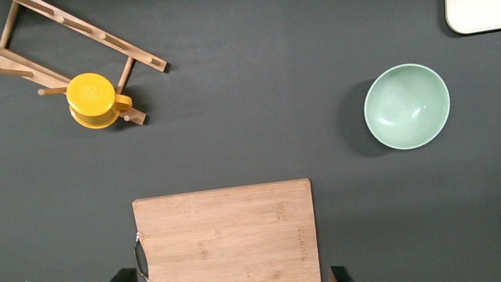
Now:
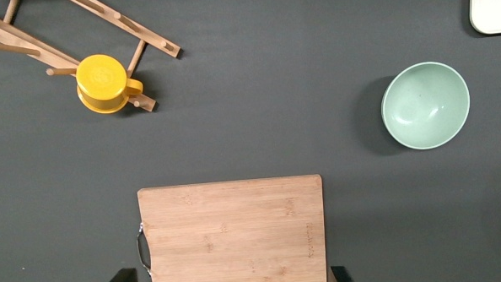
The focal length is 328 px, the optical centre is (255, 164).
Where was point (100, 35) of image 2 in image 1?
[91, 54]
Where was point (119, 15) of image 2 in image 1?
[104, 35]
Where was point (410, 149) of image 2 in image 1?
[395, 150]
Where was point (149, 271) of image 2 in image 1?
[147, 279]
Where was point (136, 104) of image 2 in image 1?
[126, 118]
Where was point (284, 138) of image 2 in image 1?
[272, 144]
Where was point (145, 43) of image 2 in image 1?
[133, 59]
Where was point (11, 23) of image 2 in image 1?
[6, 47]
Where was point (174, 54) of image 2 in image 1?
[161, 68]
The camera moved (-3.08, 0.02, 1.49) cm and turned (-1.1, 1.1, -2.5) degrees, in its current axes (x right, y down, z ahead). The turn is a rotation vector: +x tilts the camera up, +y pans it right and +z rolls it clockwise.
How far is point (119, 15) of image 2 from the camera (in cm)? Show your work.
Same point in image 1: (104, 35)
Lens distortion: small
Without the rotation = (104, 35) rotated by (1.1, -1.1, 2.5) degrees = (101, 20)
Disparity in x = 101 - 119 = -18 px
Pixels from centre = 101 - 255 = -154 px
Depth = (focal length · move right - pixels from centre · move ahead) / disparity = (328 · (-3.08) - (-154) · 1.49) / (-18) = (-1010.24 - (-229.46)) / (-18) = -780.78 / (-18) = 43.4 cm
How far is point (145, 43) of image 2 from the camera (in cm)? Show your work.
Same point in image 1: (133, 59)
Lens distortion: small
Without the rotation = (133, 59) rotated by (1.1, -1.1, 2.5) degrees = (130, 46)
Disparity in x = 130 - 145 = -15 px
Pixels from centre = 130 - 255 = -125 px
Depth = (focal length · move right - pixels from centre · move ahead) / disparity = (328 · (-3.08) - (-125) · 1.49) / (-15) = (-1010.24 - (-186.25)) / (-15) = -823.99 / (-15) = 54.9 cm
